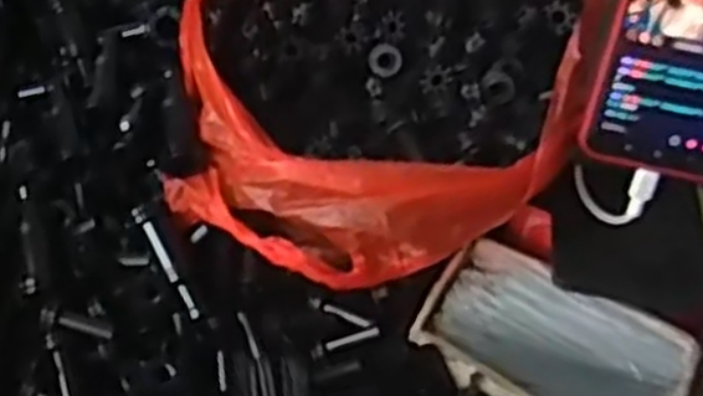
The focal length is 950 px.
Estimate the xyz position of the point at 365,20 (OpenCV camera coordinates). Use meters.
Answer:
(0.008, -0.104, 0.563)

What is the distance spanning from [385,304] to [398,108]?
0.111 meters

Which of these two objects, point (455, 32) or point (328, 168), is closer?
point (328, 168)

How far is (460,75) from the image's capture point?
21.95 inches

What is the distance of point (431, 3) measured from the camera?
554mm

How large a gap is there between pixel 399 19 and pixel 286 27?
0.065 meters

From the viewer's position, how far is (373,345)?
1.623 feet

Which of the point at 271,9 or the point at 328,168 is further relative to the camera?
the point at 271,9

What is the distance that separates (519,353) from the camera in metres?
0.523

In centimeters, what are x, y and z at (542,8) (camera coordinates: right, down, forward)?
(10.5, -10.7, 55.4)

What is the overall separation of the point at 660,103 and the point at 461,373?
16.7 cm

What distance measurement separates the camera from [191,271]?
1.617 feet

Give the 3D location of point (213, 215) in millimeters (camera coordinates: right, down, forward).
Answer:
(-73, 9, 501)

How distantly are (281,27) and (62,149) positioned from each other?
0.145 metres

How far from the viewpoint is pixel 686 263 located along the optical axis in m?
0.538

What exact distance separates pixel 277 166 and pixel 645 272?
20.6 cm

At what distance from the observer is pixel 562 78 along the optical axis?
1.687ft

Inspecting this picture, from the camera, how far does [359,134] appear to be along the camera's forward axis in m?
0.534

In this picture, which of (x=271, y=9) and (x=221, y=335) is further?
(x=271, y=9)

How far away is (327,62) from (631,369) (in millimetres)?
230

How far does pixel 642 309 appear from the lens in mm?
544
